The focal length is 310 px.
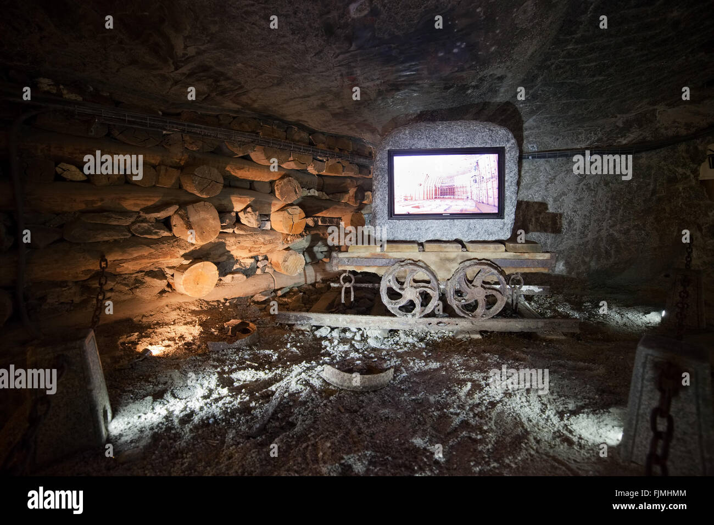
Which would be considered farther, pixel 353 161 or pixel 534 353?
pixel 353 161

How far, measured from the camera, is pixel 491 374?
130 inches

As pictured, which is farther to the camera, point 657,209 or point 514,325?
point 657,209

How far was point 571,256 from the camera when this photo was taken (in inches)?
251

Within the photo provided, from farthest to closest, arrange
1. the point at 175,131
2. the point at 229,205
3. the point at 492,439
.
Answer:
the point at 229,205
the point at 175,131
the point at 492,439

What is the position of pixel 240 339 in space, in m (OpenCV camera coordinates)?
(-1.50, 0.99, 4.05)

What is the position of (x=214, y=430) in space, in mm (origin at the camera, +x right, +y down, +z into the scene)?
(-1158, 1368, 2553)

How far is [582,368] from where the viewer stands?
3344 millimetres

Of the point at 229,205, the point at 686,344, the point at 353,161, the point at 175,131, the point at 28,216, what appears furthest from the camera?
the point at 353,161

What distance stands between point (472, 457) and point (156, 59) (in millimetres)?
4946

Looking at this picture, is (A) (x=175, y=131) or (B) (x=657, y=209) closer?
(A) (x=175, y=131)

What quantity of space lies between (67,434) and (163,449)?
2.13 feet

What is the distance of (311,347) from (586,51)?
487 cm

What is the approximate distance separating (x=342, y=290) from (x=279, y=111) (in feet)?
10.2

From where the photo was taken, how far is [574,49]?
3650 millimetres

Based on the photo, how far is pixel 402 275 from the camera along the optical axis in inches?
188

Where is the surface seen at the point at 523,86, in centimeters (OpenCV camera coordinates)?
(235, -249, 445)

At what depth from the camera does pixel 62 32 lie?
3.05 meters

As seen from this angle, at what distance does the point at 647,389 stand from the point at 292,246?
18.9ft

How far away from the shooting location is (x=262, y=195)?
18.9 ft

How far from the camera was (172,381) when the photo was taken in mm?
3199

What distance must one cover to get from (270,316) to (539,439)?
3896 mm

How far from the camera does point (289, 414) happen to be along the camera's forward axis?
2758 millimetres
